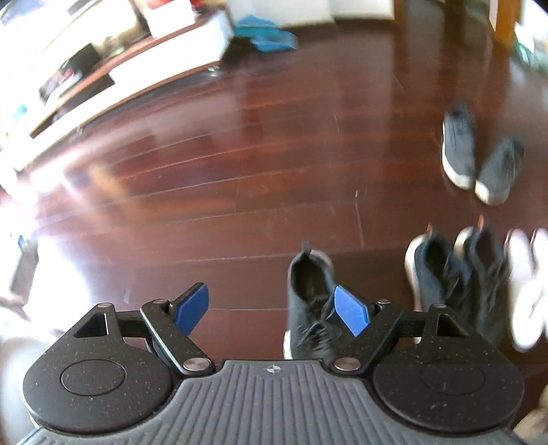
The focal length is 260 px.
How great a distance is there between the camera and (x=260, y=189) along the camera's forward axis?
0.668m

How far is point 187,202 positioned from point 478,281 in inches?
29.12

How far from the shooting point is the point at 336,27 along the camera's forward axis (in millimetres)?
1148

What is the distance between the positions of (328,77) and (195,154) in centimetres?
61.0

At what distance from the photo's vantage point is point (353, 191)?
60.2 centimetres

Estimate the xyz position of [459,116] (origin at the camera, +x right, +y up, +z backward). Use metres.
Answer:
(0.532, 0.332, -0.544)

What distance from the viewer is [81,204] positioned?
0.878 meters

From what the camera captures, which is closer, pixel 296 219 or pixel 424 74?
pixel 296 219

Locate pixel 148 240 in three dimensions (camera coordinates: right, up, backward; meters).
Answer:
(-0.370, -0.028, -0.679)

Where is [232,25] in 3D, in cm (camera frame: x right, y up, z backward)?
(-25.1, 119.4, -112.1)

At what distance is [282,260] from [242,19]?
1.293 metres

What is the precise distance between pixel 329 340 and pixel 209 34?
4.295 feet

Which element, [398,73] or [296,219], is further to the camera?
[398,73]

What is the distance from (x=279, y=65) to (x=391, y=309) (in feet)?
4.015

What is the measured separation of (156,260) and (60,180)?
1.101 meters

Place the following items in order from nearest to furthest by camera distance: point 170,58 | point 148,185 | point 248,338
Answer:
1. point 248,338
2. point 148,185
3. point 170,58

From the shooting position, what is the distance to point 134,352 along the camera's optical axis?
6.1cm

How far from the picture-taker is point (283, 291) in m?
0.525

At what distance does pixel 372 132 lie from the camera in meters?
0.686

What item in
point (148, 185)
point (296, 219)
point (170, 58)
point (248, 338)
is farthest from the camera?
point (170, 58)

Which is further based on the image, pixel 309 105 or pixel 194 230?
pixel 309 105

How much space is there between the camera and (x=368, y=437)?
3.6cm

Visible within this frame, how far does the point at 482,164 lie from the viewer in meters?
0.548
